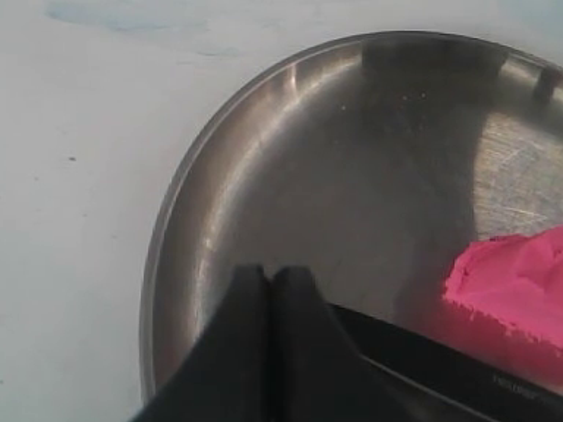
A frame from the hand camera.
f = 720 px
1. As seen in the photo, which lies farther from the camera: the spot at (x=57, y=421) or the spot at (x=169, y=129)?
A: the spot at (x=57, y=421) B: the spot at (x=169, y=129)
B
2. how far is the spot at (x=188, y=18) from the spot at (x=93, y=377) in real life
A: 6.1 inches B: 2.9 inches C: 4.2 inches
A
3. From where this photo was taken, how far away is the spot at (x=188, y=18)?
A: 5.6 inches B: 11.9 inches
B
4. What's the 3D distance the spot at (x=169, y=129) to the spot at (x=321, y=31)?
A: 2.3 inches B: 3.6 inches
B
